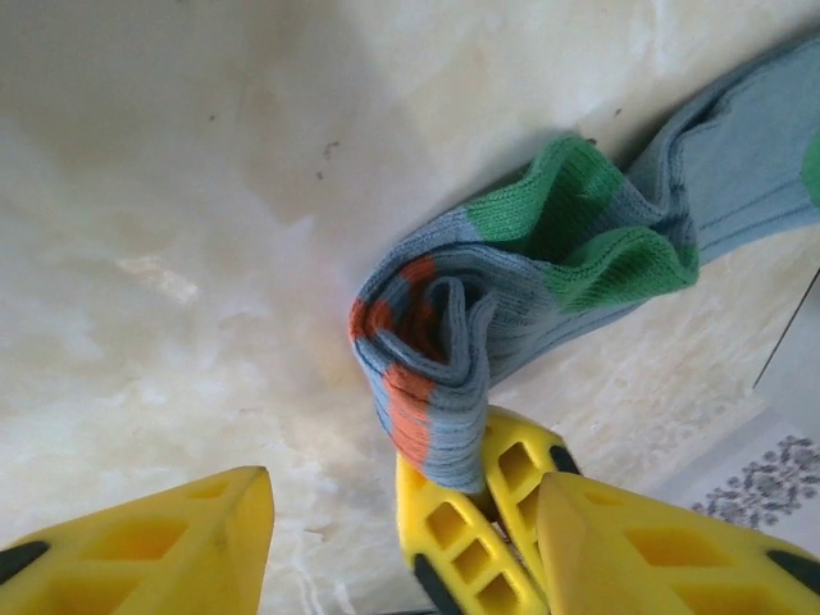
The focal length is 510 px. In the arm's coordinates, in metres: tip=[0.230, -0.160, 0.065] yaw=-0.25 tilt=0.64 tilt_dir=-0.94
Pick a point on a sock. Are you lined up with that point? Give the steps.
Sock: pixel (752, 156)
Spot straight below the gripper: (299, 311)
Error right in the picture ≈ 0.155 m
Error up in the picture ≈ 0.003 m
Picture right, in the arm's axes = (cos(yaw), sin(yaw)) = (cos(-0.25), sin(-0.25)) = (0.969, -0.247)
Picture up, in the arm's axes = (-sin(yaw), cos(yaw)) = (0.247, 0.969)
Move = error right * picture right + error up * picture up = 0.155 * (0.969, -0.247) + 0.003 * (0.247, 0.969) = (0.151, -0.035) m
New position = tip + move = (0.230, -0.160) + (0.151, -0.035) = (0.381, -0.195) m
Distance to move = sqrt(0.151^2 + (-0.035)^2) = 0.155 m
Lined up (within 0.02 m)? 0.155 >= 0.02, so no
